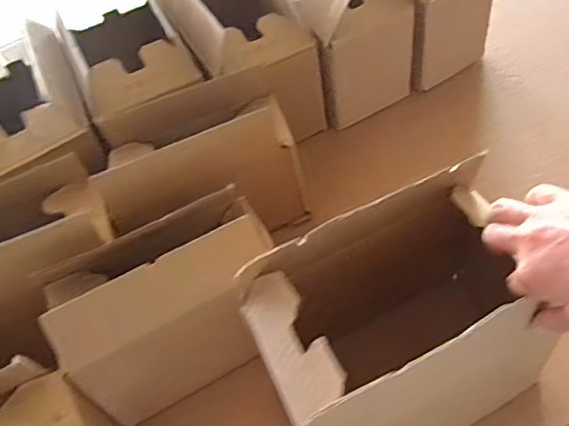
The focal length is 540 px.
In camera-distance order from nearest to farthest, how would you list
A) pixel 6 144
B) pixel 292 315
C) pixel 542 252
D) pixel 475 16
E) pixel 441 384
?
pixel 542 252 → pixel 292 315 → pixel 441 384 → pixel 6 144 → pixel 475 16

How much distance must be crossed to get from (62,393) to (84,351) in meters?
0.035

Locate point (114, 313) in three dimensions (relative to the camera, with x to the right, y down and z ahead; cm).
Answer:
(-14.4, 8.5, 49.2)

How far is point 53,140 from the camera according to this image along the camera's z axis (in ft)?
2.018

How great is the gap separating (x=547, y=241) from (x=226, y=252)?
28.0 centimetres

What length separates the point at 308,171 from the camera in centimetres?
85.4

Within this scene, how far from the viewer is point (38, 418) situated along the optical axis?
44.7cm

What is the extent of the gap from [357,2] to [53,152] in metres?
0.406

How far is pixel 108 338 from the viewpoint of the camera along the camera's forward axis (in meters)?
0.495

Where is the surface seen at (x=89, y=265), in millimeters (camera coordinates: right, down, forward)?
(-178, 47, 526)

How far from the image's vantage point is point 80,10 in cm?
225.8

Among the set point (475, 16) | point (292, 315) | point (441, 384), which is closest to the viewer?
point (292, 315)

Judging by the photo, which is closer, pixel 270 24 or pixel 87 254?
pixel 87 254

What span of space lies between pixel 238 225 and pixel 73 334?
0.529 ft

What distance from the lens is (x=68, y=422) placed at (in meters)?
0.445

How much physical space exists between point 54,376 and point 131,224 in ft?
0.551

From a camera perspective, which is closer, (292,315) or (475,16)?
(292,315)

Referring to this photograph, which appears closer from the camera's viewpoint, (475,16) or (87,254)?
(87,254)

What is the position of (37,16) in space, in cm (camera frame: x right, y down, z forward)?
(-103.1, -83.2, 231.4)

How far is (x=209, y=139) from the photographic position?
610 millimetres

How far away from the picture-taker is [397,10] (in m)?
0.679

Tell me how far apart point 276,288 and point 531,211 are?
0.183 m
